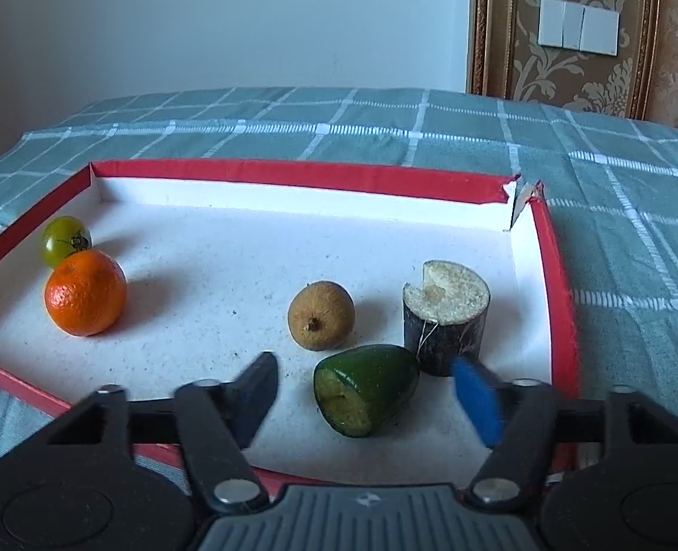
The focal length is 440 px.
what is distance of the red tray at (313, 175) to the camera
10.6 in.
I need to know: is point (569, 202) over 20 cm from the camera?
Yep.
